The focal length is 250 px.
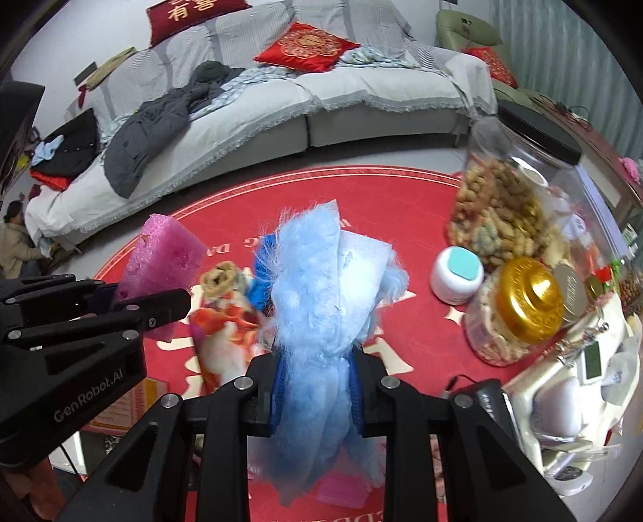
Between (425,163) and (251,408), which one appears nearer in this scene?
(251,408)

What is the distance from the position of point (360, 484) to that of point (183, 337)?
277mm

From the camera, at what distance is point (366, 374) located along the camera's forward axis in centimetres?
8.3

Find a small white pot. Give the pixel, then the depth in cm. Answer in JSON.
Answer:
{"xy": [458, 273], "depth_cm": 23.3}

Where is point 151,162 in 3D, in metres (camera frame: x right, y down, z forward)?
(-0.699, -0.483, 0.809)

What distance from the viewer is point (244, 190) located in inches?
17.25

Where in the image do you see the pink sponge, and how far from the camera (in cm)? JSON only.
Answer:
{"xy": [161, 257], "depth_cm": 12.0}

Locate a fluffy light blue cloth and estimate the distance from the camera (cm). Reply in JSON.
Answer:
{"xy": [322, 305], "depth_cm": 9.4}

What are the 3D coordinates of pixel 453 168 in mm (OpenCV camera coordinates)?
(727, -557, 1060)

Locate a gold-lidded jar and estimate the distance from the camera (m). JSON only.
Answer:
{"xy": [519, 309], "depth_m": 0.160}

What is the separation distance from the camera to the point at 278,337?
0.101 meters

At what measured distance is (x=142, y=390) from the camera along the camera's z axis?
20.4 cm

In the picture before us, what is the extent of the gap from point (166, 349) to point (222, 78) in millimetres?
1287

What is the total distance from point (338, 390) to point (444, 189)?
41.4 centimetres

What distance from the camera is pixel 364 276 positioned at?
0.100m

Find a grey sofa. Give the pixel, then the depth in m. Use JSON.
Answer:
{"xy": [241, 109], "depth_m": 0.781}

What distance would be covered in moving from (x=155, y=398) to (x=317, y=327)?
26.0cm

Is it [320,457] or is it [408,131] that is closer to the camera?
[320,457]

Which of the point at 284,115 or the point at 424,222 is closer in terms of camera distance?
the point at 424,222

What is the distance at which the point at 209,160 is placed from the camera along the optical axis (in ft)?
2.963

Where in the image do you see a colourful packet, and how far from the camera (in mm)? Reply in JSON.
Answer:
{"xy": [225, 341], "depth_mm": 182}

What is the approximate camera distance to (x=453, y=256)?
24.5cm

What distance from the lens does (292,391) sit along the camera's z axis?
0.088 meters
